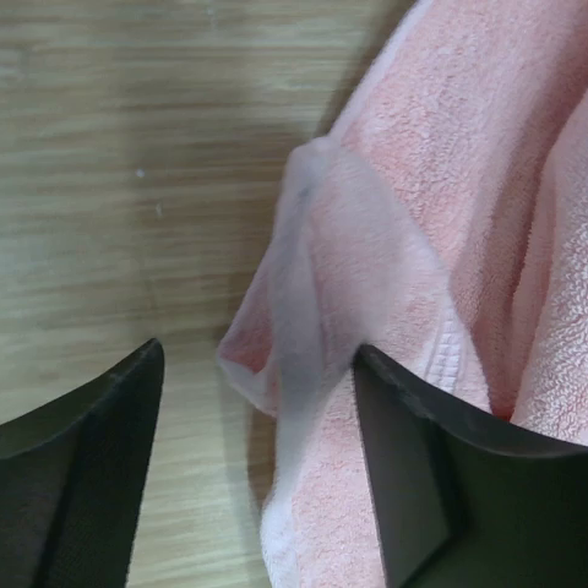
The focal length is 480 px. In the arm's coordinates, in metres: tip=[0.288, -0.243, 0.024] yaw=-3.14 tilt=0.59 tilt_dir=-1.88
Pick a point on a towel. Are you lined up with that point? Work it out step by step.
Towel: pixel (469, 229)
Where the gripper would land: (260, 351)
Offset right in the picture ~ 0.071 m
Offset up in the picture ~ 0.036 m
Picture right, in the arm's axes = (cos(yaw), sin(yaw)) = (cos(-3.14), sin(-3.14)) = (-1.000, -0.002)
Picture up, in the arm's axes = (-sin(yaw), cos(yaw)) = (0.002, -1.000)
Move = offset right * picture right + offset up * picture up = 0.071 * (-1.000, -0.002) + 0.036 * (0.002, -1.000) = (-0.071, -0.036) m
New position = tip + move = (0.288, -0.243) + (-0.071, -0.036) = (0.217, -0.279) m
Length of the move = sqrt((-0.071)**2 + (-0.036)**2) = 0.080 m
Lined up (within 0.02 m)? 0.080 >= 0.02, so no
